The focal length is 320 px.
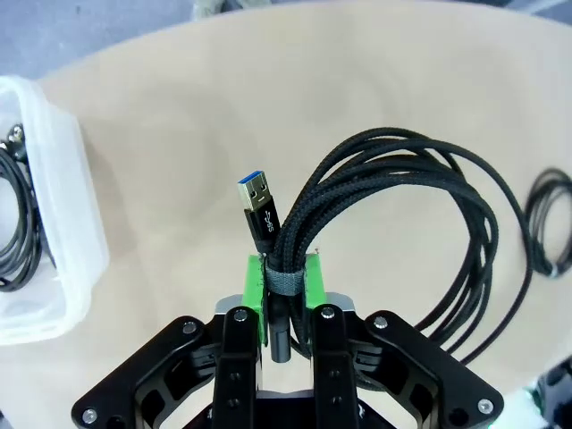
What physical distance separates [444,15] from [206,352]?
38.9 cm

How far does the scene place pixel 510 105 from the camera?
30.9 centimetres

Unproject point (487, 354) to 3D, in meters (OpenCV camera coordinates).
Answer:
(0.290, 0.194, 0.374)

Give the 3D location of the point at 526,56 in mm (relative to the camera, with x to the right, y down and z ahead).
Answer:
(314, -212, 298)

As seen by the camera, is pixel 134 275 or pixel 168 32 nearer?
pixel 168 32

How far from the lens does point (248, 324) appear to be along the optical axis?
0.106 m

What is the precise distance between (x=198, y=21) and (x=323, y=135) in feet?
0.555

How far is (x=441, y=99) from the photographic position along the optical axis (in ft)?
0.989

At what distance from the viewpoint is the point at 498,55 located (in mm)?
296

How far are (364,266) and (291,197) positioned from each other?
105 mm

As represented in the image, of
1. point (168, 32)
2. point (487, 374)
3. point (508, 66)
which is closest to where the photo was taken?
point (168, 32)

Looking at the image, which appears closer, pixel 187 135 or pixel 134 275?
pixel 187 135

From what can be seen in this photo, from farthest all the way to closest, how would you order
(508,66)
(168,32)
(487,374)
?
(487,374)
(508,66)
(168,32)

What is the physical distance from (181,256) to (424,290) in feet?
0.874

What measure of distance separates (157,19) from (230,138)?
1.105m

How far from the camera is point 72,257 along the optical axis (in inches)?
7.81

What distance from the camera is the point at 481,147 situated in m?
0.315

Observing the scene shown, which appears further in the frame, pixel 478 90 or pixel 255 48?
pixel 478 90

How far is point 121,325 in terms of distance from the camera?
31.8 centimetres

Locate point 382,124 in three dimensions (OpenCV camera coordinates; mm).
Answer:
(96, -94, 302)

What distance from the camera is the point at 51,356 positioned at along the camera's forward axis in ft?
1.045

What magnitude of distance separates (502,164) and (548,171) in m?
0.095

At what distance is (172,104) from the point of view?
0.282 metres
